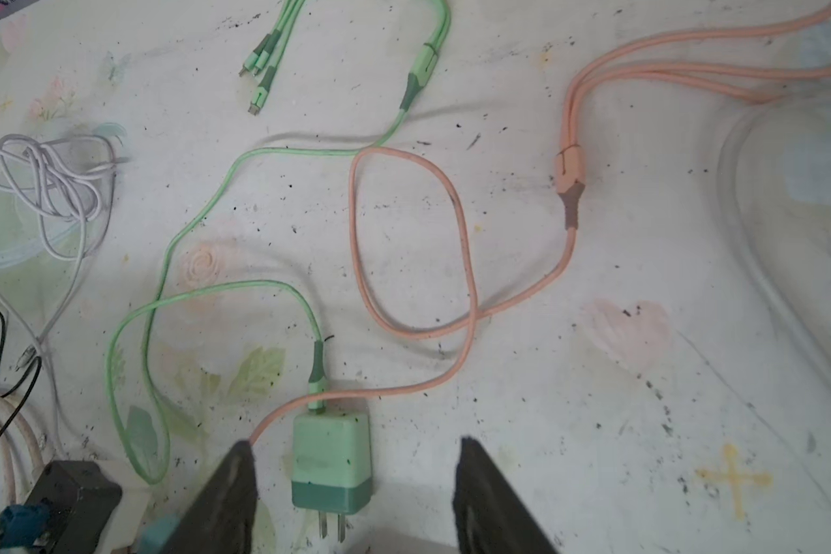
For the light green plug at [329, 457], what's the left/right correction for the gripper, in centimetres? Answer in a sentence. Answer: With respect to the gripper tips, the lateral displacement of the light green plug at [329, 457] is 1.1 centimeters to the left.
how much further does the gripper need to advance to be level with the light green plug at [329, 457]
Measure in centimetres. Answer in a sentence. Answer: The light green plug at [329, 457] lies ahead of the gripper tips, along the gripper axis, by 9.8 centimeters.
